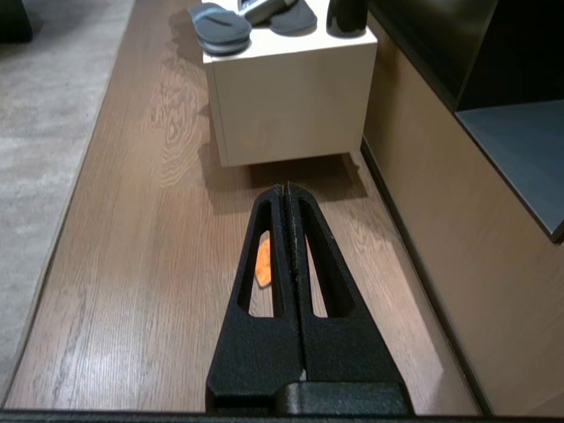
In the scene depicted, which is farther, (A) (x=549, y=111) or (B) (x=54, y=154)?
(B) (x=54, y=154)

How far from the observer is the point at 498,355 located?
642 mm

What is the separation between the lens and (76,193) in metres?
1.10

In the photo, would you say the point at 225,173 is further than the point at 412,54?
Yes

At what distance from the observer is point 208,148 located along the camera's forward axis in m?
1.24

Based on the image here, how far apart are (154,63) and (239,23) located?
0.99 meters

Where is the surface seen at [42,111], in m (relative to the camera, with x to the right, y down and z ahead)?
(-0.935, -0.389, 1.398)

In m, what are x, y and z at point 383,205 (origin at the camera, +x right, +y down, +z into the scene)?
(0.276, -0.019, 1.068)

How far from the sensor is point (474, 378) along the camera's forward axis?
0.73 metres

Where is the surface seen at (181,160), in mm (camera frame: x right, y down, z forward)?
(-328, -166, 1200)

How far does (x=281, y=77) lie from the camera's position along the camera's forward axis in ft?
2.80

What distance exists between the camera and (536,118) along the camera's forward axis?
2.175 feet

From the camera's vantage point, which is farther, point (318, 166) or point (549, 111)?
point (318, 166)

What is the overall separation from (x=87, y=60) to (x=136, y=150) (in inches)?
30.05

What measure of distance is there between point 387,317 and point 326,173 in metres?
0.47

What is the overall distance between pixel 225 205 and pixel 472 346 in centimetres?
67.5

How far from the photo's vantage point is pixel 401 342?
2.640 feet

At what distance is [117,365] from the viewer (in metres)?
0.76

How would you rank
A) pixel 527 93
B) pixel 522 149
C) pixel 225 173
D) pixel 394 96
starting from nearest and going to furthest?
pixel 522 149 → pixel 527 93 → pixel 394 96 → pixel 225 173

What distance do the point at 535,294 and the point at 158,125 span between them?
47.12 inches

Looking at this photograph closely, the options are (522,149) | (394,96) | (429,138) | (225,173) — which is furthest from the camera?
(225,173)

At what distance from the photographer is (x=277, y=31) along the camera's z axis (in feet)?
2.82

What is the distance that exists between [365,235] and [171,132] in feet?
2.49
